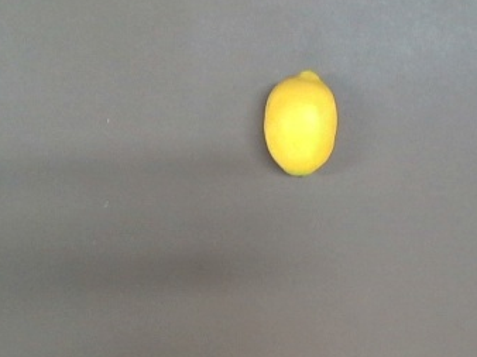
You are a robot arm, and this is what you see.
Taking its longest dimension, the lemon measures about three inches.
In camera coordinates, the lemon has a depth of eighteen inches.
